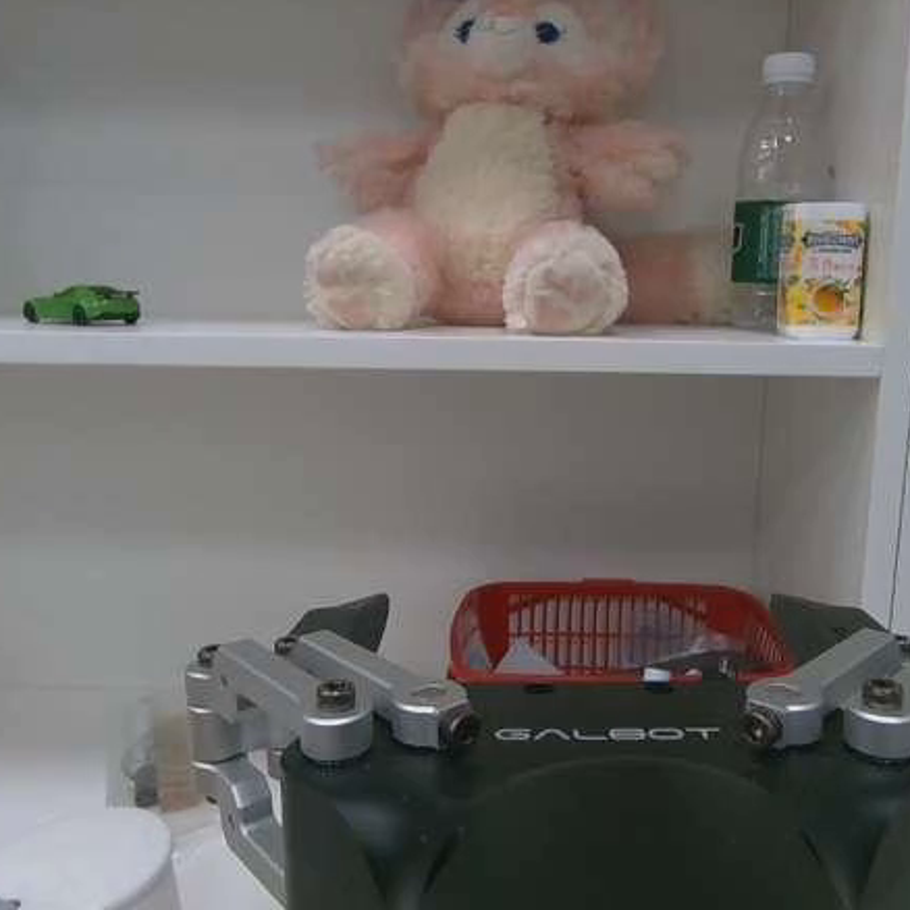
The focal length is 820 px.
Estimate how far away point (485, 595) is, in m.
0.705
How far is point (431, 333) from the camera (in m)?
0.491
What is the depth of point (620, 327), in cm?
56.9
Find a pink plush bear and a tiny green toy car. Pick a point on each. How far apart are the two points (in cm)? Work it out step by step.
Pink plush bear: at (499, 144), depth: about 54.9 cm
Tiny green toy car: at (82, 306), depth: about 50.5 cm
Offset across the image: about 28.1 cm
Depth offset = 54.9 - 50.5 = 4.4 cm
Distance = sqrt(offset across the image^2 + depth offset^2) = sqrt(28.1^2 + 4.4^2) = 28.4 cm
